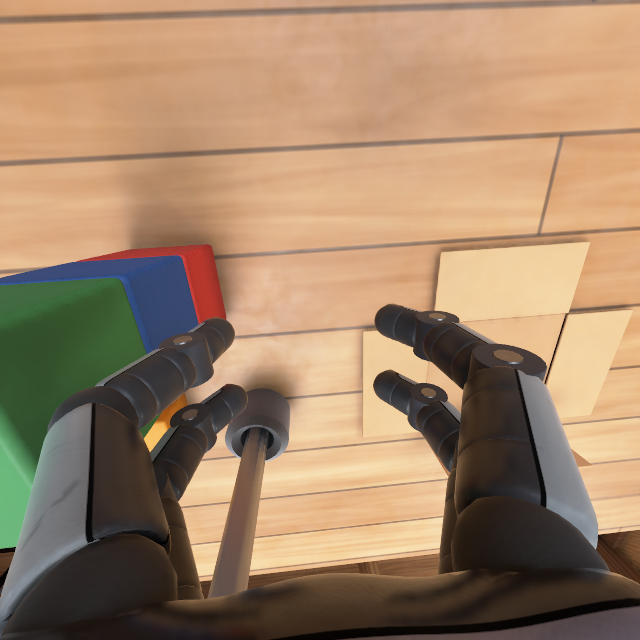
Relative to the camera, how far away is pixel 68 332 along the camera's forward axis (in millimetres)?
110

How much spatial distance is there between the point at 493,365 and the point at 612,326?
0.449 m

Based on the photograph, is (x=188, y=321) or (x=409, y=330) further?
(x=188, y=321)

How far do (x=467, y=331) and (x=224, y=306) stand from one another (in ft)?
0.929

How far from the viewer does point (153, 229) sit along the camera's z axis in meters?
0.285

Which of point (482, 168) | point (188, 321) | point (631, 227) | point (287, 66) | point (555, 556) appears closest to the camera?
point (555, 556)

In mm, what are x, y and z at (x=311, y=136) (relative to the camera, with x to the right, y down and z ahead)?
(-8, -180, 263)

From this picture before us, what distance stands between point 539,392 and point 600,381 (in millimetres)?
496

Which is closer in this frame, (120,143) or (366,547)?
(120,143)

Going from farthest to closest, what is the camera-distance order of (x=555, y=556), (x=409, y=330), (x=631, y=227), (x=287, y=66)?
1. (x=631, y=227)
2. (x=287, y=66)
3. (x=409, y=330)
4. (x=555, y=556)

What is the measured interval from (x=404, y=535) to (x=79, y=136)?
2.458 feet

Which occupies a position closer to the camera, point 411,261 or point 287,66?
point 287,66

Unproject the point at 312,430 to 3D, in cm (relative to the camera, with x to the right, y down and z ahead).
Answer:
(-1.1, 16.6, 40.2)

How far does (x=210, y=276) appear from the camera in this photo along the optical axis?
280 millimetres

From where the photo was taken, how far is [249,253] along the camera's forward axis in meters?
0.301

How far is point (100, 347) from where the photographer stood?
0.126 m

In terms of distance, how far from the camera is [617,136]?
0.282 metres

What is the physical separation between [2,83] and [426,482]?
707 millimetres

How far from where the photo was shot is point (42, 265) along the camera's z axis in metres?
0.291

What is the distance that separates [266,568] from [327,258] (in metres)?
0.607

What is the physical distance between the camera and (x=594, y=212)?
31.0cm

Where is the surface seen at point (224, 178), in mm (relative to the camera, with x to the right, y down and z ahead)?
(-97, -143, 272)

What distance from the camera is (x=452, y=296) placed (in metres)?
0.328
